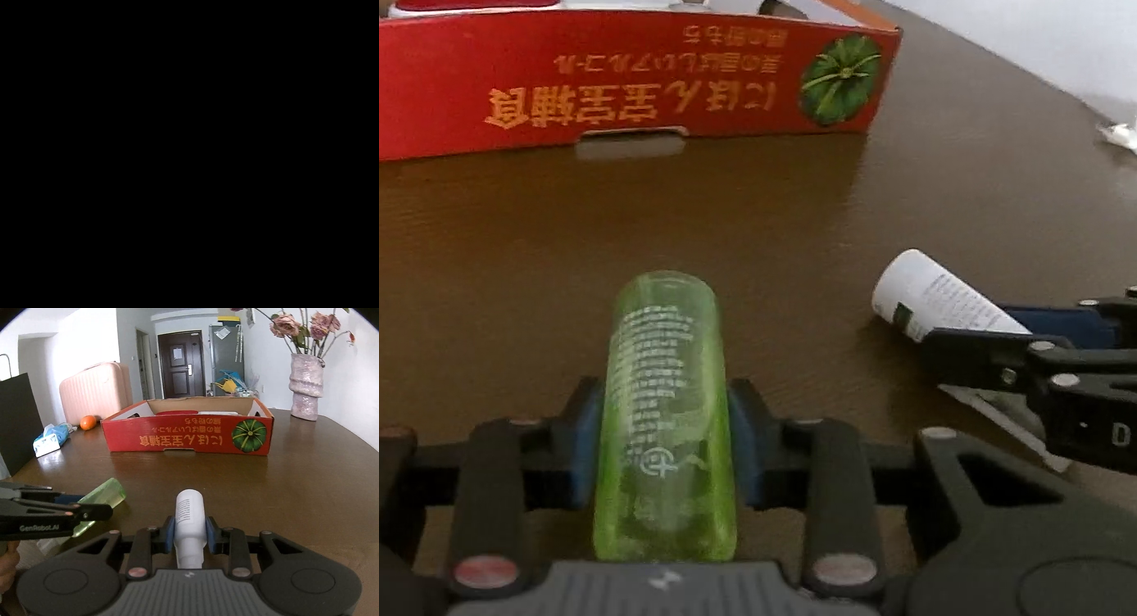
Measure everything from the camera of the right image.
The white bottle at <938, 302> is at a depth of 209 mm.
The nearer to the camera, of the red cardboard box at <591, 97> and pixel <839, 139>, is the red cardboard box at <591, 97>.
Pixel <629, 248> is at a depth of 232 mm.
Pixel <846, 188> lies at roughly 313 mm from the camera.
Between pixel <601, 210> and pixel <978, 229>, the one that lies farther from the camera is pixel <978, 229>.
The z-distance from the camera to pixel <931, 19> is 800 mm.
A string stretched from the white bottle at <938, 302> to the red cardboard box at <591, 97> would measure 180 mm.
